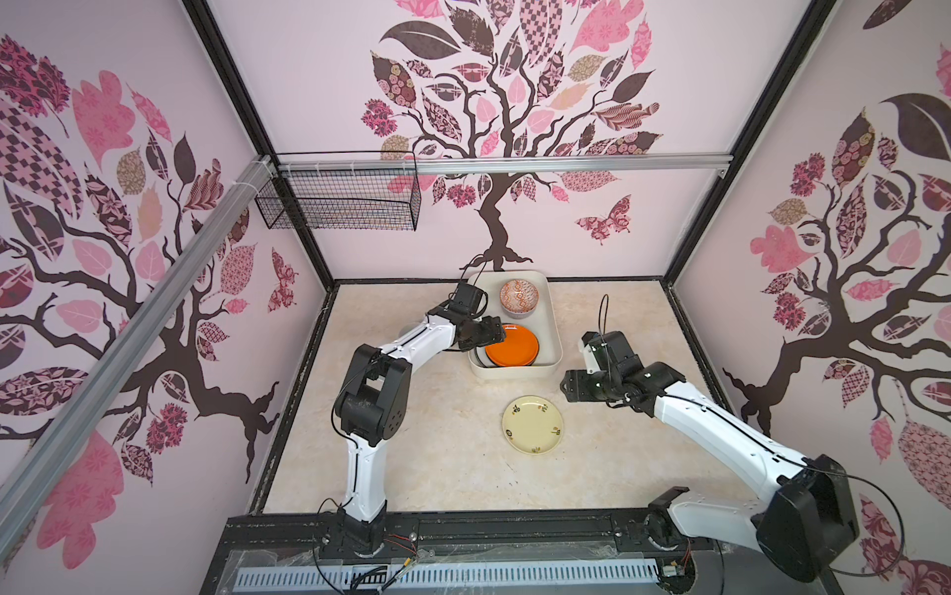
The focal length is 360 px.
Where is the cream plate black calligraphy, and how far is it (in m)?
(532, 423), 0.904 m
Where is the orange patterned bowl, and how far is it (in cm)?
(519, 298), 112.8 cm
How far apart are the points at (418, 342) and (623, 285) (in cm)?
86.2
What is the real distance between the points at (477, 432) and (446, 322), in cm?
35.3
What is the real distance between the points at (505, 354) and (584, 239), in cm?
48.0
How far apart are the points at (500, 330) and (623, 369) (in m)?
0.337
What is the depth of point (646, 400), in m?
0.578
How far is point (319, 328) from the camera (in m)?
1.173
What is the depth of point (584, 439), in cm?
89.1
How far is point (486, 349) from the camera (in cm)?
101.0
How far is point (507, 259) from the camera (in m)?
1.223
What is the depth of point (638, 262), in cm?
125.2
